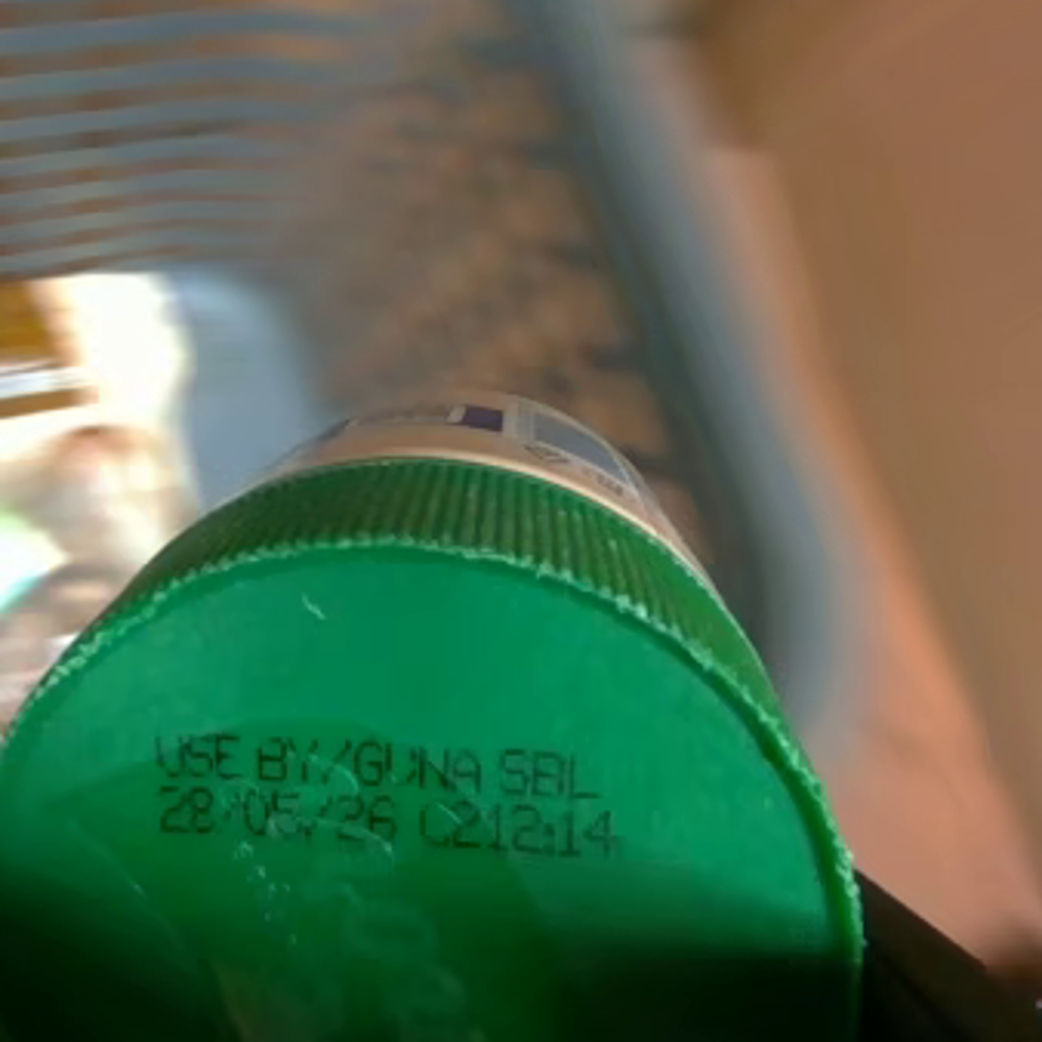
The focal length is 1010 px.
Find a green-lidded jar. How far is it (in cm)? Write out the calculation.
Pixel: (405, 836)
Opposite edges: (10, 736), (787, 736)
Size in pixels = 787 − 10 = 777 px
Physical size ≈ 5.4 cm
Distance from the camera = focal length × physical size ÷ size in pixels = 1010 × 5.4 ÷ 777 = 7.0 cm
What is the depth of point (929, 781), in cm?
64.0
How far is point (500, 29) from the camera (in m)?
0.308
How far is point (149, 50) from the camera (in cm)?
31.0
